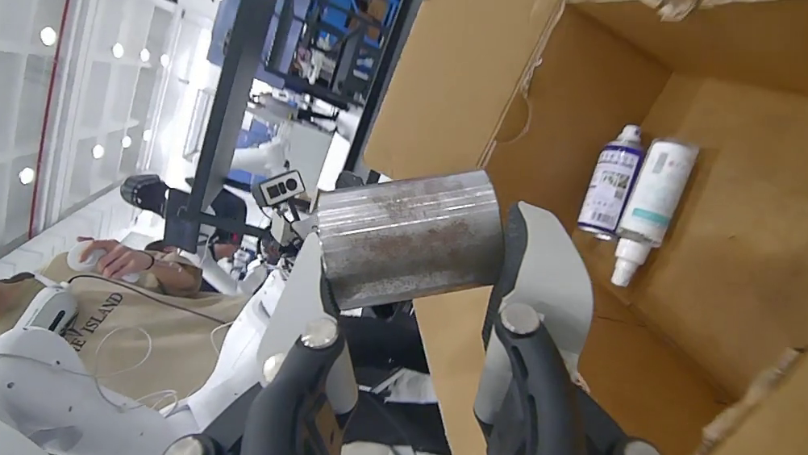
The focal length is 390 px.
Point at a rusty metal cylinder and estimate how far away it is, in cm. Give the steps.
Position in the image: (401, 232)
Edge pixels: (322, 253), (502, 223)
Span in pixels = √((502 - 322)² + (253 - 223)²) = 182 px
Physical span ≈ 4.9 cm
Depth = focal length × physical span / span in pixels = 390 × 4.9 / 182 = 10.5 cm
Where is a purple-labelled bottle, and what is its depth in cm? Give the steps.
Position in the image: (610, 181)
Edge pixels: (593, 234), (632, 124)
Span in pixels = √((632 - 593)² + (234 - 124)²) = 117 px
Physical span ≈ 12.0 cm
Depth = focal length × physical span / span in pixels = 390 × 12.0 / 117 = 40.0 cm
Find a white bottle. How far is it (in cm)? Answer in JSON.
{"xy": [658, 189], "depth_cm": 34.5}
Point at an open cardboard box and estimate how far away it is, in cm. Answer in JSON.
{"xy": [772, 139], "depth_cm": 29.1}
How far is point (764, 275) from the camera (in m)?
0.28
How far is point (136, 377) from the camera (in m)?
0.72
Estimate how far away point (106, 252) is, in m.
0.87
